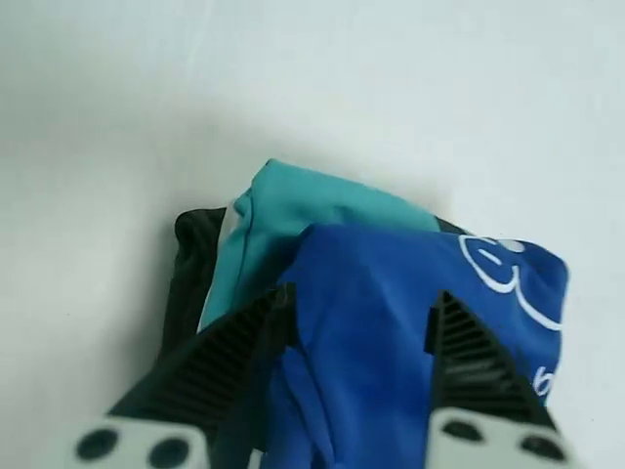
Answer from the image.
The teal shirt at (293,211) to the surface at (263,274), how far, in centimeters?
2.5 cm
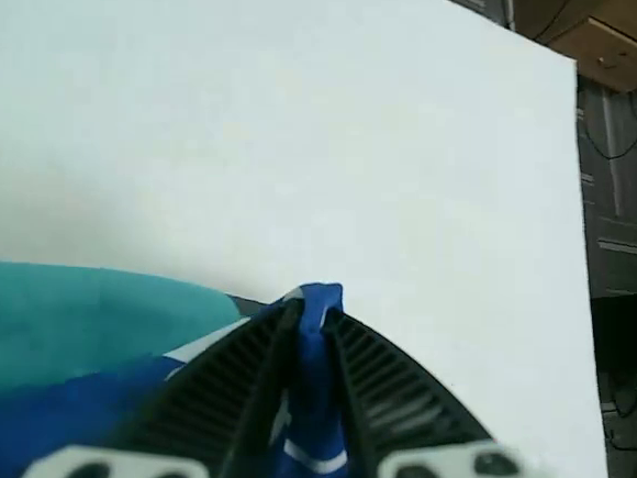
The surface at (260,301) to the dark cabinet at (625,201), how far?
Options: 161.6 cm | 81.7 cm
161.6 cm
